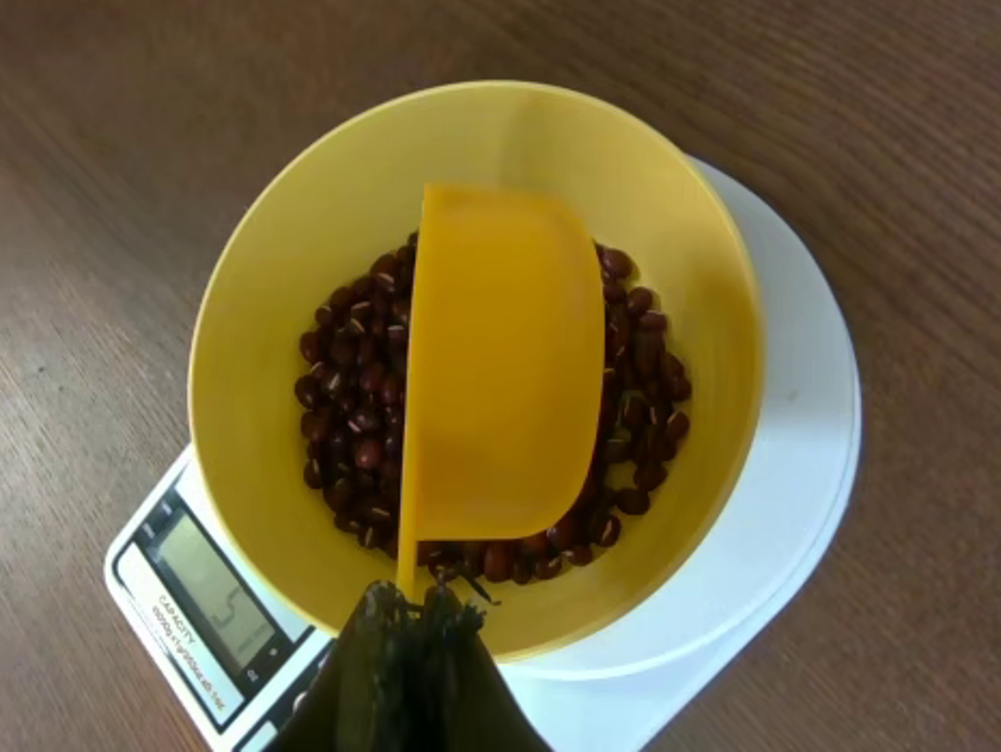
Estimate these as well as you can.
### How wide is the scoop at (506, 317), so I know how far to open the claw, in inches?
Roughly 1.2 inches.

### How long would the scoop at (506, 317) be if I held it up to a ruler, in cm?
Roughly 5.6 centimeters.

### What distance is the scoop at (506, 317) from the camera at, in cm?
Roughly 10.7 centimeters.

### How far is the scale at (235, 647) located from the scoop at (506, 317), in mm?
Roughly 156 millimeters.

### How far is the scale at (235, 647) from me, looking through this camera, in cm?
Roughly 21.1 centimeters.

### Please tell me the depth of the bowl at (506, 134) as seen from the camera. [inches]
Roughly 6.3 inches.

